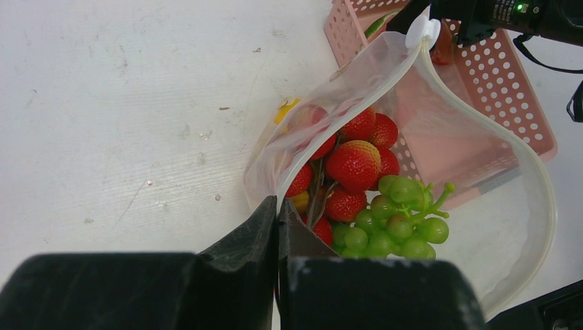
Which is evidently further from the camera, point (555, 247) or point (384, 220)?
point (555, 247)

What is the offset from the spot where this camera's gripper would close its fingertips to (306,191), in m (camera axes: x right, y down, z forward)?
(0.017, 0.000, 0.070)

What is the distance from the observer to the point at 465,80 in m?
0.454

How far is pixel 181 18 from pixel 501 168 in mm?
450

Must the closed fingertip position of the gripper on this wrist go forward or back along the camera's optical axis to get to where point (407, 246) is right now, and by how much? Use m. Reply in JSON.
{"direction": "forward", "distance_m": 0.048}

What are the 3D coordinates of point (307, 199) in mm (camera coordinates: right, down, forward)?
(13, 22, 220)

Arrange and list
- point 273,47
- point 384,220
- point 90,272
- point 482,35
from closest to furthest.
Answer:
point 90,272
point 384,220
point 482,35
point 273,47

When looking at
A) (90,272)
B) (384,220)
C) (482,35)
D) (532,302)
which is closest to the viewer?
(90,272)

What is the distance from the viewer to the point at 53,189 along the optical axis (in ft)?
1.015

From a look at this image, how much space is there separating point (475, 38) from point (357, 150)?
0.235 meters

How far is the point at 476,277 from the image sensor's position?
0.412 meters

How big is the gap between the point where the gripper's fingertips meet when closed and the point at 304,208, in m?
0.072

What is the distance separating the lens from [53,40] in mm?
332

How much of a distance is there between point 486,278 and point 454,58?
0.328 m

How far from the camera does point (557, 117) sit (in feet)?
1.630

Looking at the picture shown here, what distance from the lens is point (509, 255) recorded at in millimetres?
431

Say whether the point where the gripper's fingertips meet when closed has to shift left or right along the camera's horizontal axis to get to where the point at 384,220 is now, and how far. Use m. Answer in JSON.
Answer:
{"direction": "right", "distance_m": 0.073}

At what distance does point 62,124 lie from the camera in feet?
1.052

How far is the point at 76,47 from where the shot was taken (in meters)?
0.336

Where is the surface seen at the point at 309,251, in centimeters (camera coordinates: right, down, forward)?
(0.5, 2.2, 8.1)

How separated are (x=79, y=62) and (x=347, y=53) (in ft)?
1.048

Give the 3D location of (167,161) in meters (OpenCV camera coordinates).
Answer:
(-0.141, -0.009, 0.341)

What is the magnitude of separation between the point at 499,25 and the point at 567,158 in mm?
342

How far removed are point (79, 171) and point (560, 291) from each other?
669mm

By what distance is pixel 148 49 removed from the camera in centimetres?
35.5

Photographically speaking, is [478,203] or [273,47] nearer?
[273,47]

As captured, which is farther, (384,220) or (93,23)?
(93,23)
